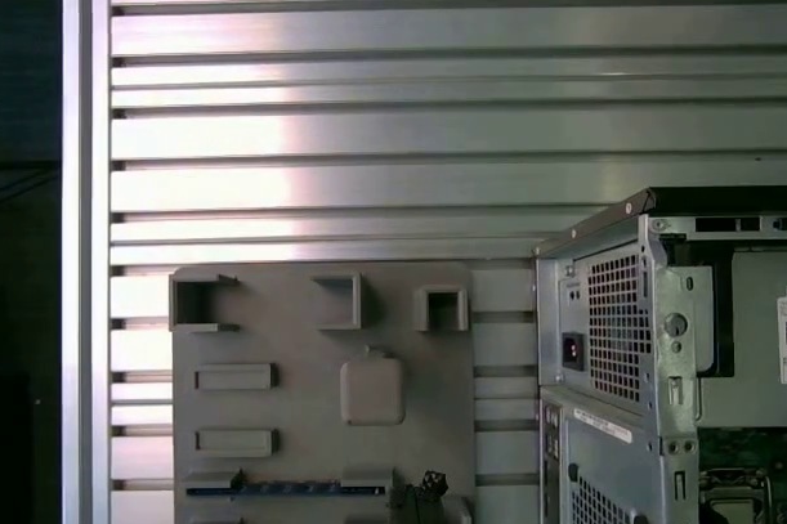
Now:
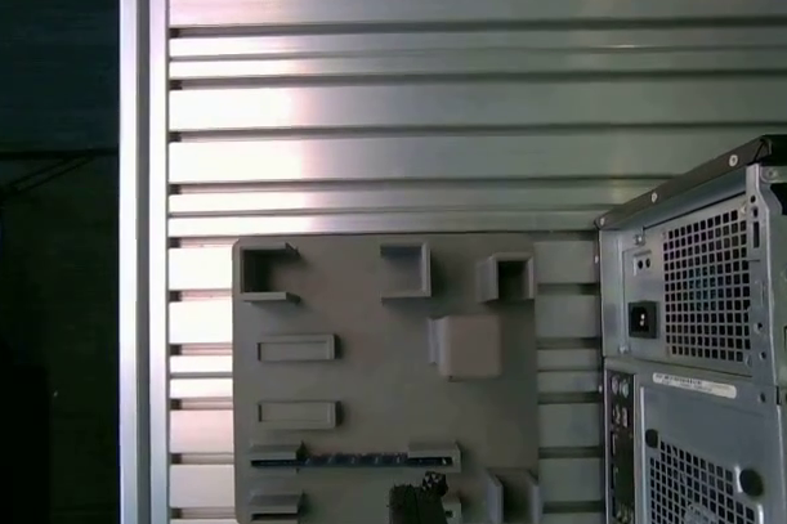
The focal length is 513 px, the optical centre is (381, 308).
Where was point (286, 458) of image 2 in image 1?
[221, 487]
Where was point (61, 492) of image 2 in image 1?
[42, 500]
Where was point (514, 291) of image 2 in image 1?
[449, 321]
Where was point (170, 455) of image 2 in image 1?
[112, 481]
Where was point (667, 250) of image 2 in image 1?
[591, 284]
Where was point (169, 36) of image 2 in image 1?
[111, 65]
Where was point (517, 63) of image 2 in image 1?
[456, 92]
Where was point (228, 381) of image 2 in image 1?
[169, 408]
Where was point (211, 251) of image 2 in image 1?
[153, 280]
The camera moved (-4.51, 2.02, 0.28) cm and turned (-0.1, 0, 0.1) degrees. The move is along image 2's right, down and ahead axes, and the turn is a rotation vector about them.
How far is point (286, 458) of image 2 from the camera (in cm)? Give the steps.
Same point in image 1: (221, 487)
Lens distortion: small
Without the rotation = (221, 487) rotated by (0.1, 0, -0.1) degrees = (221, 486)
Disparity in x = 221 - 286 = -65 px
Pixels from centre = 221 - 381 = -160 px
Depth = (focal length * move right - pixels from centre * move ahead) / disparity = (513 * (-4.51) - (-160) * 0.28) / (-65) = (-2313.63 - (-44.8)) / (-65) = -2268.83 / (-65) = 34.9 cm
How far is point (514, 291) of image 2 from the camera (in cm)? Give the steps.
Same point in image 1: (449, 321)
Lens distortion: small
Without the rotation = (449, 321) rotated by (0.1, 0, -0.1) degrees = (449, 320)
Disparity in x = 449 - 514 = -65 px
Pixels from centre = 449 - 381 = 68 px
Depth = (focal length * move right - pixels from centre * move ahead) / disparity = (513 * (-4.51) - 68 * 0.28) / (-65) = (-2313.63 - 19.04) / (-65) = -2332.67 / (-65) = 35.9 cm
